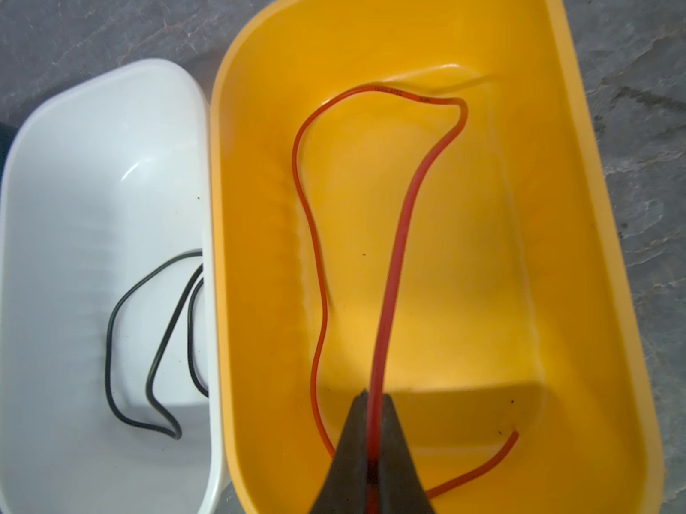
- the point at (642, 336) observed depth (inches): 5.3
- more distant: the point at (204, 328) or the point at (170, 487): point at (204, 328)
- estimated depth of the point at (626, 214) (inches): 5.5
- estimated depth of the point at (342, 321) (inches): 7.3
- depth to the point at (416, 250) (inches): 6.8
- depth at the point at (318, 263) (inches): 7.6
